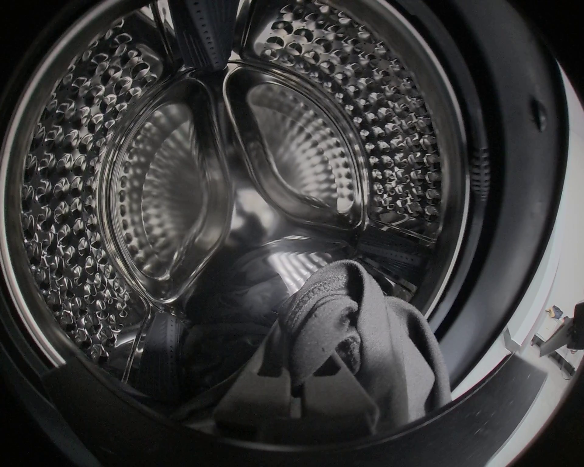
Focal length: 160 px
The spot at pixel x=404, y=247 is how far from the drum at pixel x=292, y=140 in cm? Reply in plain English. Around 25.8 cm.
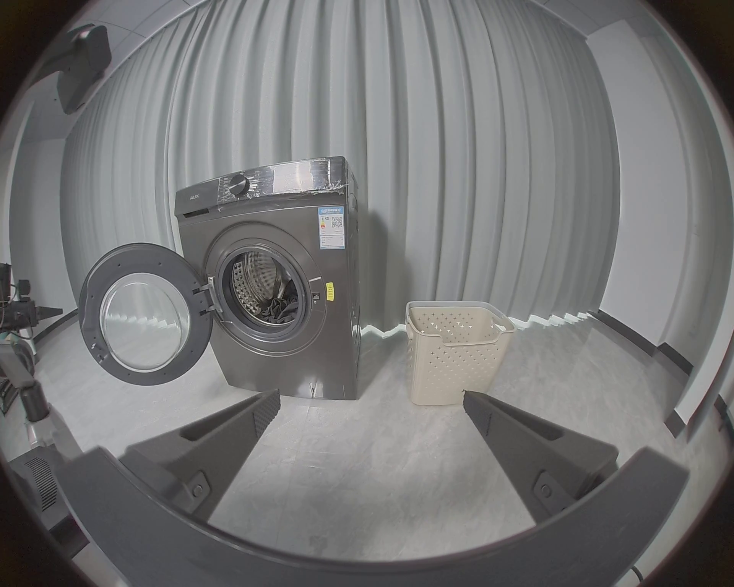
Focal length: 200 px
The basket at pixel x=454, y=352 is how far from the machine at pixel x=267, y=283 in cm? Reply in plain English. Around 84.3 cm.
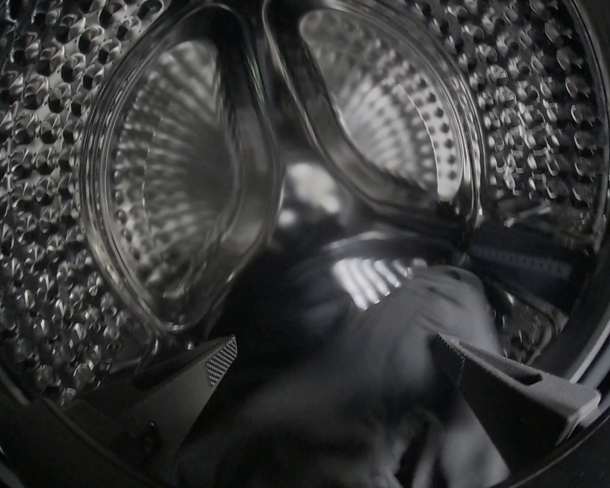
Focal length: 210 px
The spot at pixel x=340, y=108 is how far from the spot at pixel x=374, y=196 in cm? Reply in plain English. Around 9.5 cm.
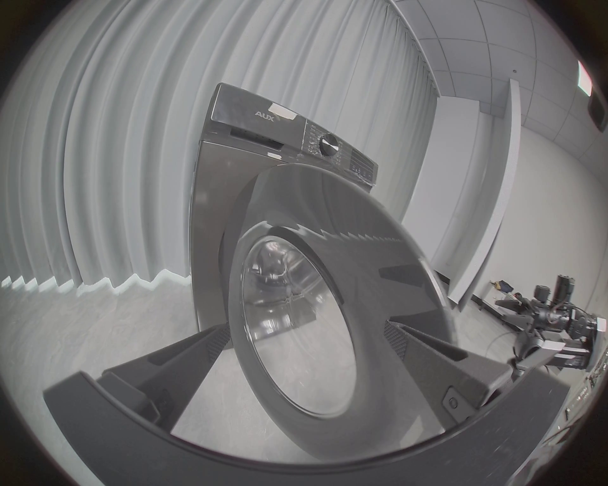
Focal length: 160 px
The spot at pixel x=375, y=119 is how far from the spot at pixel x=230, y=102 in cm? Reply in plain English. Around 142.6 cm.
